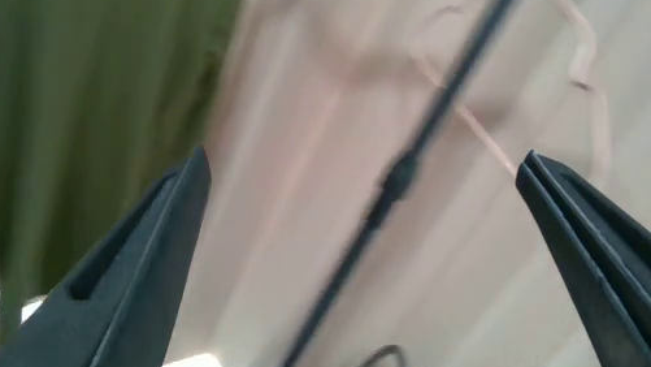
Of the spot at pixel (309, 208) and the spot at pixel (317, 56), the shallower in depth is the spot at pixel (317, 56).
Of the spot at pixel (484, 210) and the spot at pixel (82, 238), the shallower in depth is the spot at pixel (82, 238).
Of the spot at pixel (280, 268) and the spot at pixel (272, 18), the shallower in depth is the spot at pixel (272, 18).
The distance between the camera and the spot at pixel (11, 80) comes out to 38.2 centimetres.
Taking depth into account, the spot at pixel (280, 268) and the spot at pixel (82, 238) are 41.3 centimetres apart.
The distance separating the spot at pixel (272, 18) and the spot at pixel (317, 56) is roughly 8.9 centimetres.
